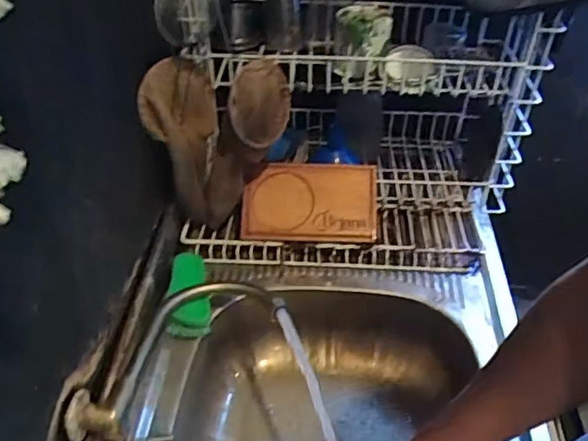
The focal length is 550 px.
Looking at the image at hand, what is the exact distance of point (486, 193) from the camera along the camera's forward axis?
86.9cm

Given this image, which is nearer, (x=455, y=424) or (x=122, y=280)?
(x=455, y=424)

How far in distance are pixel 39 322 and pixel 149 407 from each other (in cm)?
21.4

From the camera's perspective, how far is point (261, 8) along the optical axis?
2.780 ft

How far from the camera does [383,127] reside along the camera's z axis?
40.88 inches

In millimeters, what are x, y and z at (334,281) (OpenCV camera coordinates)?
(59, 88, 784)

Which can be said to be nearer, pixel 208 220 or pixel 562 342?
pixel 562 342

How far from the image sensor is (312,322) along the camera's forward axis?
79.8 cm

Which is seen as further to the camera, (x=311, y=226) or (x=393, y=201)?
(x=393, y=201)

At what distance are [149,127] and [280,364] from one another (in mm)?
384

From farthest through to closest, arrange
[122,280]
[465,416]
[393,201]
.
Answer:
[393,201] > [122,280] > [465,416]

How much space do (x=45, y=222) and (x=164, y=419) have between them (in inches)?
10.87

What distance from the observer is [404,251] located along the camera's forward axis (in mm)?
804

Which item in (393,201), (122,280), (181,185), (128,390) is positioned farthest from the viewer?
(393,201)

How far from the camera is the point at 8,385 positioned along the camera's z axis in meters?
0.42

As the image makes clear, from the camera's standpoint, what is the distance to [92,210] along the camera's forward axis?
0.56m

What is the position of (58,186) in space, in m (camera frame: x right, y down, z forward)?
(-0.212, -0.030, 0.500)

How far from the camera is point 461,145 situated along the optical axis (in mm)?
1019

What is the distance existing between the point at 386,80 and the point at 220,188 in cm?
27.8

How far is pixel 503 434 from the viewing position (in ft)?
1.50

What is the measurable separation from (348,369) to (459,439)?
35.1 cm

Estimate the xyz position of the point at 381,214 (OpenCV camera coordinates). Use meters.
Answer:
(0.140, -0.010, 0.880)

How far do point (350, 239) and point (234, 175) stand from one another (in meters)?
0.19
